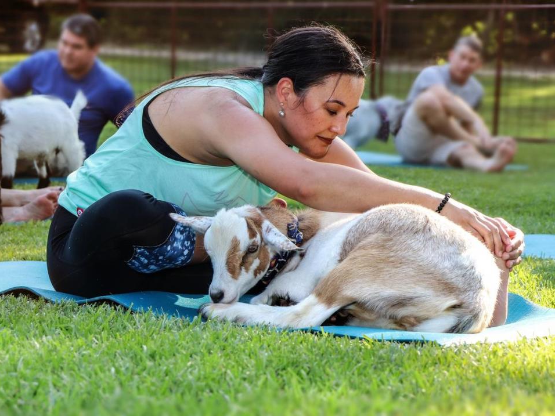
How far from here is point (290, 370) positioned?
2.58 m

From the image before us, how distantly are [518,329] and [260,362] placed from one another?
1211 mm

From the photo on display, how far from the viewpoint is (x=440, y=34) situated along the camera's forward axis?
12.7 metres

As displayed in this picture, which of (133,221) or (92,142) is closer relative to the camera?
(133,221)

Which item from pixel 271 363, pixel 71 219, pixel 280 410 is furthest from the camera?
pixel 71 219

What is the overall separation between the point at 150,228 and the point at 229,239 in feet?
1.18

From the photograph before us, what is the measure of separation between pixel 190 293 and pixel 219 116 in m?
1.04

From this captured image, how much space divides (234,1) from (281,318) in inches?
813

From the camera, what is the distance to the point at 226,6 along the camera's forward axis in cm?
1168

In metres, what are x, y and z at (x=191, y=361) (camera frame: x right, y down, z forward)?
(-0.30, 0.54, 2.65)

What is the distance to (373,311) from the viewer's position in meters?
3.15

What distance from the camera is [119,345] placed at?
9.21 feet

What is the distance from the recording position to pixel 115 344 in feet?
9.23

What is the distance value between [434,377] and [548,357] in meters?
0.55

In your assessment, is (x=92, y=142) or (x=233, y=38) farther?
(x=233, y=38)

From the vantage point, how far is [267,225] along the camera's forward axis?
3.43 metres

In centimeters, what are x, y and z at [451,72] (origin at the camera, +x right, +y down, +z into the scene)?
(232, -181, 999)

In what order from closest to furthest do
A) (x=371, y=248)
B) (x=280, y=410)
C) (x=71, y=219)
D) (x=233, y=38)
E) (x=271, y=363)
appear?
(x=280, y=410) < (x=271, y=363) < (x=371, y=248) < (x=71, y=219) < (x=233, y=38)

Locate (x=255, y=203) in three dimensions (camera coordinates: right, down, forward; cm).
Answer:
(-12, -2, 399)

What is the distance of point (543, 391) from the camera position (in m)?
2.46

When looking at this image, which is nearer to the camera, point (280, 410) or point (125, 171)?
point (280, 410)

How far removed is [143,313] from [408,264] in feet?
3.81

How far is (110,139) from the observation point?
392 centimetres
